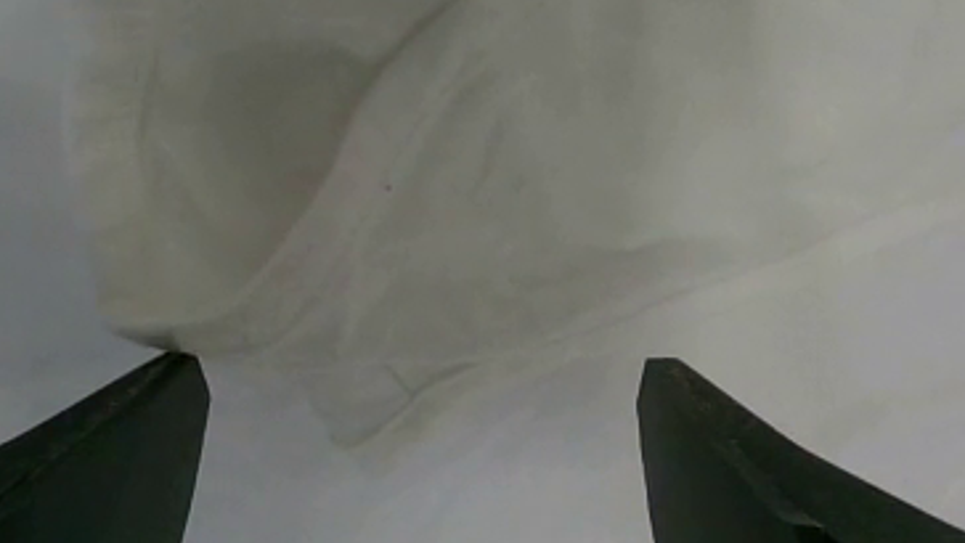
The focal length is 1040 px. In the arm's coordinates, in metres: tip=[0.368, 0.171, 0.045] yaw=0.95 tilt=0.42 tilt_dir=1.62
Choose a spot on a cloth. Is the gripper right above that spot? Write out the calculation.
Cloth: at (250, 226)
Going straight down, the gripper lands at: (364, 258)
Offset right in the picture ~ -0.018 m
Offset up in the picture ~ 0.011 m
Picture right, in the arm's axes = (cos(yaw), sin(yaw)) = (cos(0.95), sin(0.95)) = (0.582, 0.813)
Picture up, in the arm's axes = (-sin(yaw), cos(yaw)) = (-0.813, 0.582)
Move = offset right * picture right + offset up * picture up = -0.018 * (0.582, 0.813) + 0.011 * (-0.813, 0.582) = (-0.019, -0.008) m
Goal = tip + move = (0.368, 0.171) + (-0.019, -0.008) = (0.349, 0.163) m
Length of the move = sqrt((-0.019)**2 + (-0.008)**2) = 0.021 m
Lined up (within 0.02 m)? 0.021 >= 0.02, so no
